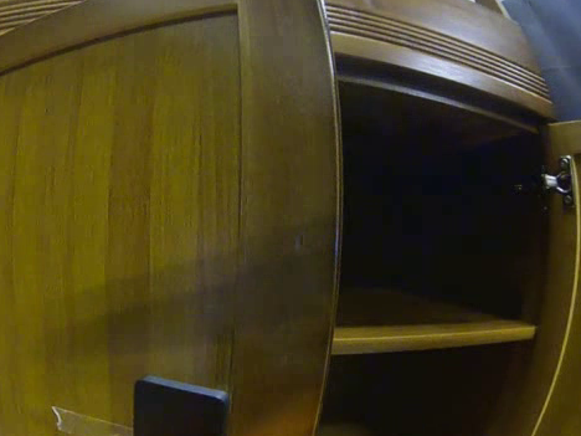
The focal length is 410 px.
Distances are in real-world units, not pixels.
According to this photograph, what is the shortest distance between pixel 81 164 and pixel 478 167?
0.40 metres

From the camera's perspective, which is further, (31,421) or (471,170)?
(471,170)

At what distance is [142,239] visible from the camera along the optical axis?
15.4 cm

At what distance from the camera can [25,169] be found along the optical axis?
0.540ft

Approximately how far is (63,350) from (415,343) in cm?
23.8

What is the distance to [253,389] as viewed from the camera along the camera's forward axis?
140 millimetres

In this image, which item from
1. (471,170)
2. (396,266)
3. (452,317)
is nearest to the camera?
(452,317)

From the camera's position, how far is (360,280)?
1.816ft

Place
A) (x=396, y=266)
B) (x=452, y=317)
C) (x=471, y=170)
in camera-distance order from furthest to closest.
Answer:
1. (x=396, y=266)
2. (x=471, y=170)
3. (x=452, y=317)

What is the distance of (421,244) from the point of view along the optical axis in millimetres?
513

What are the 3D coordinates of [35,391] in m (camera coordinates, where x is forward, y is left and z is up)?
(0.157, 0.129, -0.102)

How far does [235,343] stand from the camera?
0.472 ft

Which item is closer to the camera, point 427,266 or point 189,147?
point 189,147

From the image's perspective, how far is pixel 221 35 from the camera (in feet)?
0.50

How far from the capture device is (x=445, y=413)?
0.43 meters

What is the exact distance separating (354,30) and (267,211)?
0.707 ft

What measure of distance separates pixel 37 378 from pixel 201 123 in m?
0.16

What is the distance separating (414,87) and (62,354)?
0.31 metres

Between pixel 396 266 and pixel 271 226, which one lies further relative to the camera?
pixel 396 266

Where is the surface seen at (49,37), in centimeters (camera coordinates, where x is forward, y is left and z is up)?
(16.5, 11.6, 11.6)

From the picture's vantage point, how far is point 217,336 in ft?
0.48

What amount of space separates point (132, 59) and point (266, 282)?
126 mm

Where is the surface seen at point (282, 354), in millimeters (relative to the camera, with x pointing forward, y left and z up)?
(140, 1, -57)
